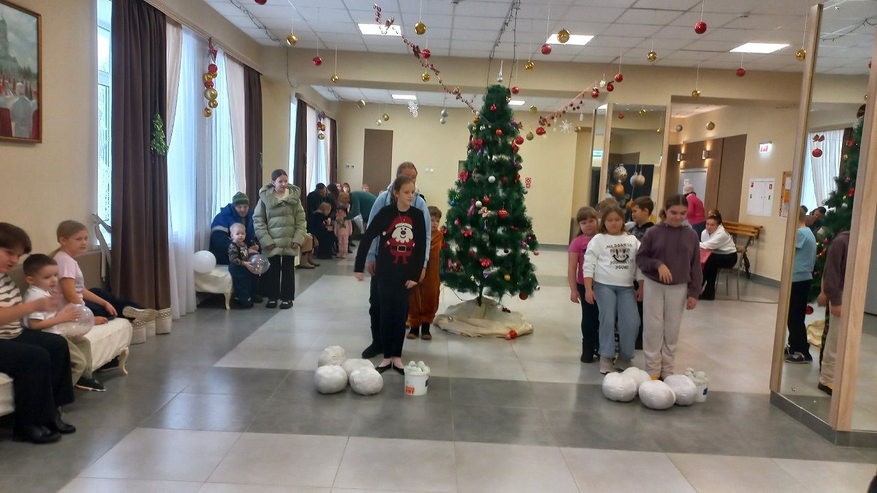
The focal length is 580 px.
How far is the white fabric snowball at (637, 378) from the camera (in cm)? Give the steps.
Edges: (621, 372), (650, 380)
True size ≈ 21.0 cm
Size in the image = √((650 − 621)² + (380 − 372)²) = 30 px
Distance from the camera = focal length × true size / size in the image = 580 × 21.0 / 30 = 406.0 cm
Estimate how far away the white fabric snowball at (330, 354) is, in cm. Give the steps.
Edges: (318, 358), (346, 358)
True size ≈ 20.5 cm
Size in the image = 346 − 318 = 28 px
Distance from the camera = focal length × true size / size in the image = 580 × 20.5 / 28 = 424.6 cm
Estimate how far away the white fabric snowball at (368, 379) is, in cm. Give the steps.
Edges: (348, 381), (383, 381)
True size ≈ 22.5 cm
Size in the image = 383 − 348 = 35 px
Distance from the camera = focal length × true size / size in the image = 580 × 22.5 / 35 = 372.9 cm
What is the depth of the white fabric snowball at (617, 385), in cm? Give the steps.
Edges: (601, 387), (637, 387)
True size ≈ 24.4 cm
Size in the image = 637 − 601 = 36 px
Distance from the camera = focal length × true size / size in the image = 580 × 24.4 / 36 = 393.1 cm
